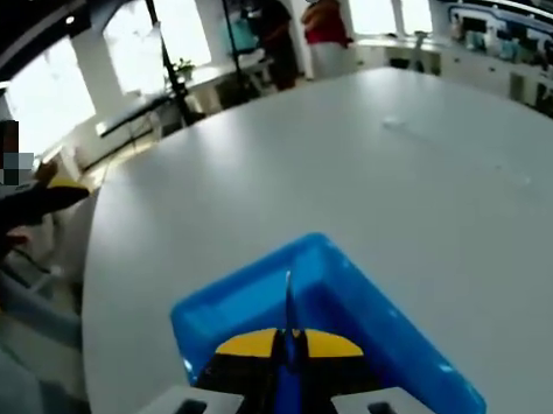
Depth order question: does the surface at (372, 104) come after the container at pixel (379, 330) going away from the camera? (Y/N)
Y
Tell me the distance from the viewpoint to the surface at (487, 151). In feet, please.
The depth is 1.0 feet.
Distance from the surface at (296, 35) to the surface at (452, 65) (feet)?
Just about 8.3 feet.
